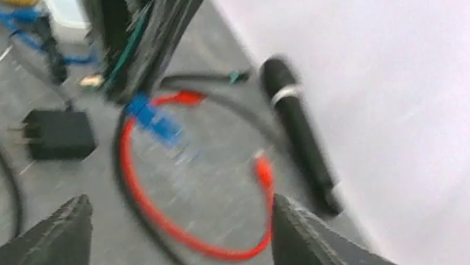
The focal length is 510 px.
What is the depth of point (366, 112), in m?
0.62
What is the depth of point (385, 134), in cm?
59.9
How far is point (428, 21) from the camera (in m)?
0.56
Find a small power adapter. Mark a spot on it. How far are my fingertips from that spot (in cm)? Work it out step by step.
Where the fingertips would meet: pixel (181, 206), depth: about 14.9 cm
Small power adapter: pixel (58, 133), depth: about 39.2 cm
Ahead = object depth - fingertip depth = 39.2 - 14.9 = 24.3 cm
Right of the fingertips: about -9.7 cm
Down from the fingertips: about -2.8 cm
Distance = sqrt(ahead^2 + right^2 + down^2) = sqrt(24.3^2 + (-9.7)^2 + (-2.8)^2) = 26.3 cm
